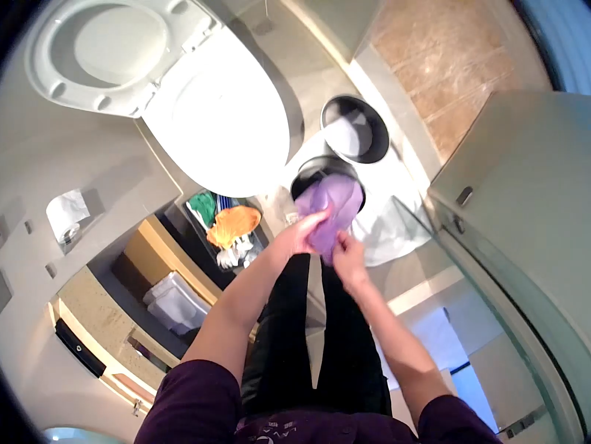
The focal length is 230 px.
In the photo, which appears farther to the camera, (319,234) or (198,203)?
(198,203)

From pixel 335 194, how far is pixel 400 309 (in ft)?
3.696

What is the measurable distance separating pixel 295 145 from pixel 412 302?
116.2 cm

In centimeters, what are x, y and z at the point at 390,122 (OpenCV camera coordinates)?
(38.2, -41.4, 81.1)

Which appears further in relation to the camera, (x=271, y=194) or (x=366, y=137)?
(x=271, y=194)

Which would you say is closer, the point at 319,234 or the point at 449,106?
the point at 319,234

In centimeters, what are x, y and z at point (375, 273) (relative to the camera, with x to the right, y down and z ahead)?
(43.1, 28.1, 116.0)

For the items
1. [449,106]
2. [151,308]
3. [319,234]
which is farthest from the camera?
[151,308]

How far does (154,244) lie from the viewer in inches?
32.31

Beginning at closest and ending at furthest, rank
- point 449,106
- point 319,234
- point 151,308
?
point 319,234 < point 449,106 < point 151,308

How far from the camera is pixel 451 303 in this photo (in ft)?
3.615

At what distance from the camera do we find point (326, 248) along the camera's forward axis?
18.62 inches

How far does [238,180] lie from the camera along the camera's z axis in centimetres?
59.7

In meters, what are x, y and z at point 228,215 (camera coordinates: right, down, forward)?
(-0.271, -0.025, 0.898)

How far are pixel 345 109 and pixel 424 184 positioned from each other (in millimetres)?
487

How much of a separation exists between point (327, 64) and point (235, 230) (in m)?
0.769

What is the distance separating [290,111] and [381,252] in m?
0.777

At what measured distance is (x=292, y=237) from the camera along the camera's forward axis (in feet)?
1.622

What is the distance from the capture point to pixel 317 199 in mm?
590

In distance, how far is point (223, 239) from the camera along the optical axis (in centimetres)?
89.1

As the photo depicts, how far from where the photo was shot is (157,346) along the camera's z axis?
20.45 inches

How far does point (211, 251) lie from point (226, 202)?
11.05 inches

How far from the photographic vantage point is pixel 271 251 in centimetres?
45.0
